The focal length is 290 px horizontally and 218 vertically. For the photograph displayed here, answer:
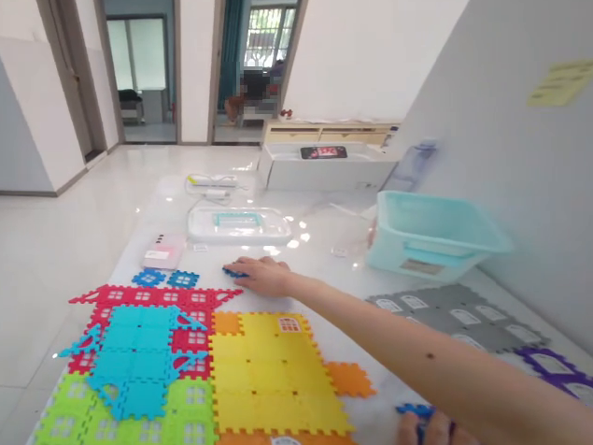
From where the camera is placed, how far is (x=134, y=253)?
524 millimetres

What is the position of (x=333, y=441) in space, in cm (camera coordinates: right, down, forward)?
(4.1, 30.1, 30.9)

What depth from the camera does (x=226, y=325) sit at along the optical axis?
41.3cm

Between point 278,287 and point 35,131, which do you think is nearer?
point 278,287

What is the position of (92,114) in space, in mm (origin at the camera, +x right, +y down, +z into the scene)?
(-2235, -1676, 2911)

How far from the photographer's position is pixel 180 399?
0.293 meters

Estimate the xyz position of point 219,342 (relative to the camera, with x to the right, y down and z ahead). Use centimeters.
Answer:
(-9.8, 22.2, 38.0)

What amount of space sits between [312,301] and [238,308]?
0.125 meters

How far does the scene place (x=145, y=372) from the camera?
303 millimetres

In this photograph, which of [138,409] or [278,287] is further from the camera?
[278,287]

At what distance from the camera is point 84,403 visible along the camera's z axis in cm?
24.8

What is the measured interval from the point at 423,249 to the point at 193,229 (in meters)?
0.436

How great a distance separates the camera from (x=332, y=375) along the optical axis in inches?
15.04

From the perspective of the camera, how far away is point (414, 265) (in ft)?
2.038

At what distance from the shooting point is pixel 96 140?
2971 millimetres

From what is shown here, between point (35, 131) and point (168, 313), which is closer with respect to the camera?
point (168, 313)

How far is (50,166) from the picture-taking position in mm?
1924

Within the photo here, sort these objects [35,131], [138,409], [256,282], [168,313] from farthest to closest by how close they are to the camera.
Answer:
[35,131] > [256,282] > [168,313] > [138,409]

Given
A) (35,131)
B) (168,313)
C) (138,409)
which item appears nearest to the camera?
(138,409)

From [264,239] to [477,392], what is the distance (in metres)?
0.464

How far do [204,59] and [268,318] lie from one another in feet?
12.919

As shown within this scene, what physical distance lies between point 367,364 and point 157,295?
0.327 metres

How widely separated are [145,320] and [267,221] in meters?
0.451
